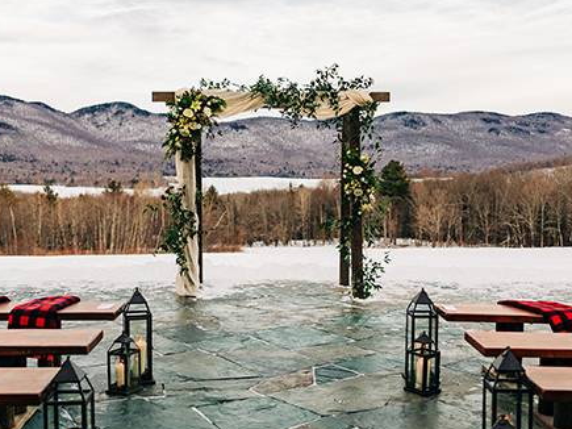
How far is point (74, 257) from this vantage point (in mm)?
10223

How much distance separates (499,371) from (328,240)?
18.2 metres

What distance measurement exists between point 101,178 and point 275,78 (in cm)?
5572

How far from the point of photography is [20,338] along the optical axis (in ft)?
9.82

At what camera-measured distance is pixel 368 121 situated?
6905 millimetres

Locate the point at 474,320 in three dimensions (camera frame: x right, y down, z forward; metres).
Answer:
(1.09, 0.62, 3.65)

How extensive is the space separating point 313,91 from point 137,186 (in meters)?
11.3

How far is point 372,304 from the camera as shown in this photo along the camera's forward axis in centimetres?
644

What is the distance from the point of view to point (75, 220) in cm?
1786

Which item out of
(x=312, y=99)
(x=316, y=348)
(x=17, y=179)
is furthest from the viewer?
(x=17, y=179)

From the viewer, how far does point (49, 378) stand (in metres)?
2.37

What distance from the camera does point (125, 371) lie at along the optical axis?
11.5 ft

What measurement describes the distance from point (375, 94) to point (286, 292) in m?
2.41

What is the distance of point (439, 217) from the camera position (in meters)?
21.2

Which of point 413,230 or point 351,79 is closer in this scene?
point 351,79

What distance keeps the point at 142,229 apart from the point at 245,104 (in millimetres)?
11083

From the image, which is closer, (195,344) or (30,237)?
(195,344)

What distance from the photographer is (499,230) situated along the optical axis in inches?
851

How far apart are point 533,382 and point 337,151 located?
5.01 m

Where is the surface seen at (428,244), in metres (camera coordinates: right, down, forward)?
(4.78, 1.00, 21.21)

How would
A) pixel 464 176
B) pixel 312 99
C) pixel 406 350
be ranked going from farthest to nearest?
1. pixel 464 176
2. pixel 312 99
3. pixel 406 350

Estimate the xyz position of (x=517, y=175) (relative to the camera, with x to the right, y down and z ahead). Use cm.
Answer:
(819, -137, 2230)

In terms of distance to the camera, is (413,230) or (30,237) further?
(413,230)
